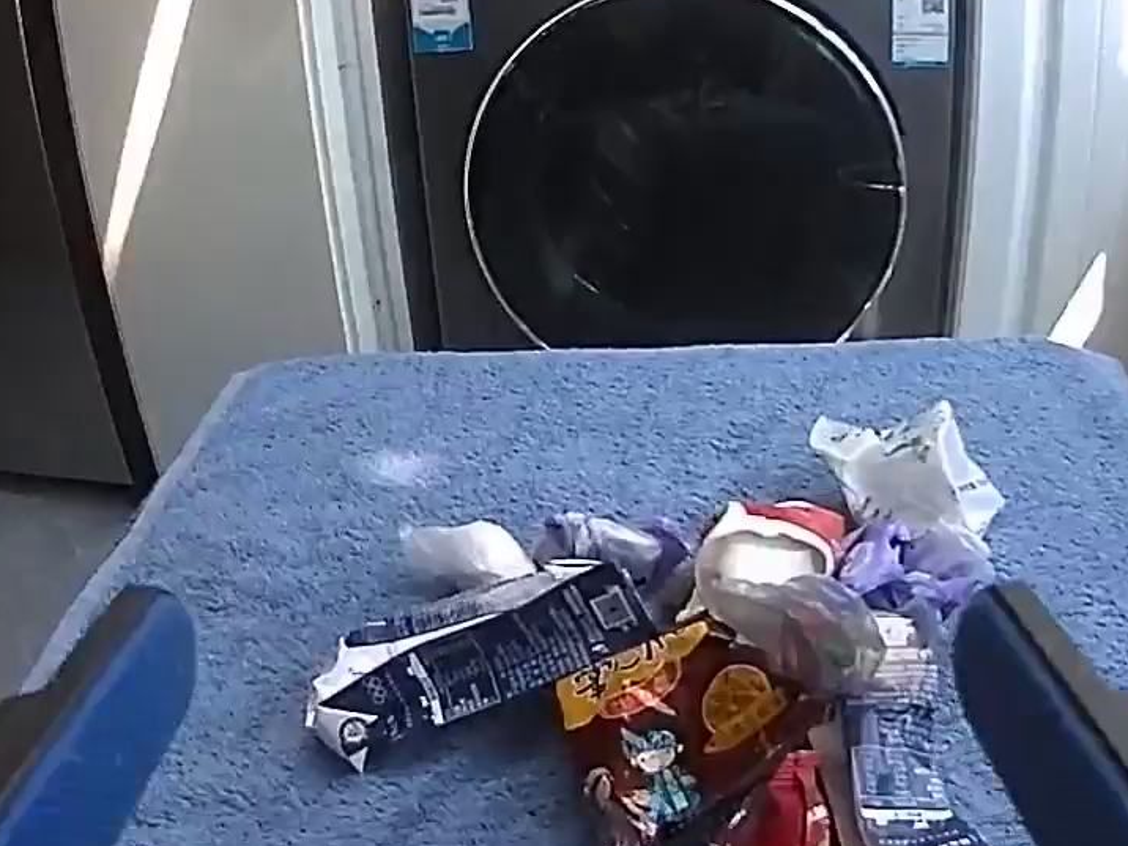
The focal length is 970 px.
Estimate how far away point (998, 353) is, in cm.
60.3
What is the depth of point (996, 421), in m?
0.533
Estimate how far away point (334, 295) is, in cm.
106.8
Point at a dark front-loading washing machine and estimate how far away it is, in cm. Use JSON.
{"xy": [681, 60], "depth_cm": 96.7}
